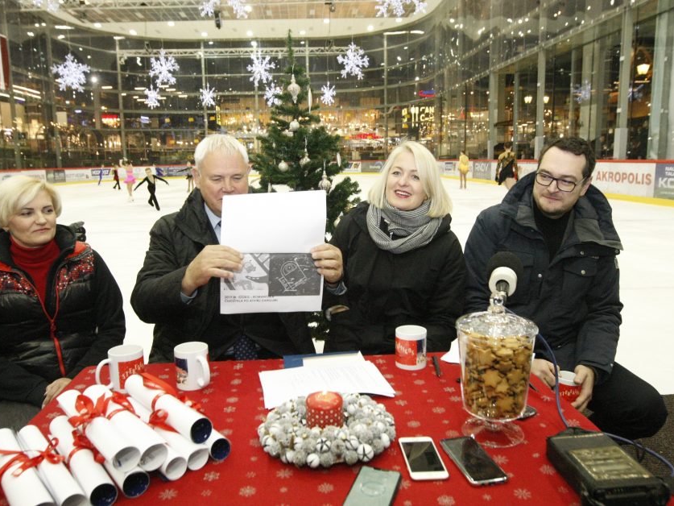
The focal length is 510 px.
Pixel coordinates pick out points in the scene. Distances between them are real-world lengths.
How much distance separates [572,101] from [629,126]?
3.58 meters

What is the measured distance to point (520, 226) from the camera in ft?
6.67

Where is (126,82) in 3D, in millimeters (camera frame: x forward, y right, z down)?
(31100, -12936, -10479)

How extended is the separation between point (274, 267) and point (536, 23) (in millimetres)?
18617

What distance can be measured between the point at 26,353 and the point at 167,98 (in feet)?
109

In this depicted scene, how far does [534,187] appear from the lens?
2.07m

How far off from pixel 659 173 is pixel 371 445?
12163mm

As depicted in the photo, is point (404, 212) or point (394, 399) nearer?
point (394, 399)

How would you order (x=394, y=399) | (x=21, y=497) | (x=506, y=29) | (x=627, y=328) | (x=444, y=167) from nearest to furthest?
(x=21, y=497) < (x=394, y=399) < (x=627, y=328) < (x=506, y=29) < (x=444, y=167)

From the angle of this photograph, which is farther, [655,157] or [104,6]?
[104,6]

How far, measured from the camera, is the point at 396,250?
2049mm

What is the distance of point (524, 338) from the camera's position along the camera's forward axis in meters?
0.98

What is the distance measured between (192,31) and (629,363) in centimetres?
3121

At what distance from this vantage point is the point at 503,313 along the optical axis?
1069mm

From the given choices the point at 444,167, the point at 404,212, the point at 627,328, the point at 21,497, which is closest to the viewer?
the point at 21,497

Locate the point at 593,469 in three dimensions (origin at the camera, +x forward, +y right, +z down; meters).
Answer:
(0.85, 0.42, 0.36)

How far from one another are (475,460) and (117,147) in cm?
3344

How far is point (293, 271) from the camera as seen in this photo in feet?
4.91

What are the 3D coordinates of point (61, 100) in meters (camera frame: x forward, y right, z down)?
(26.28, -14.35, -7.95)

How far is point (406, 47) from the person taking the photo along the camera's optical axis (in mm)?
31451

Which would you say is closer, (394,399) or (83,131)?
(394,399)

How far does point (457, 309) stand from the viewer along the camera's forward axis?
6.54ft

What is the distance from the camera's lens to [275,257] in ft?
4.81
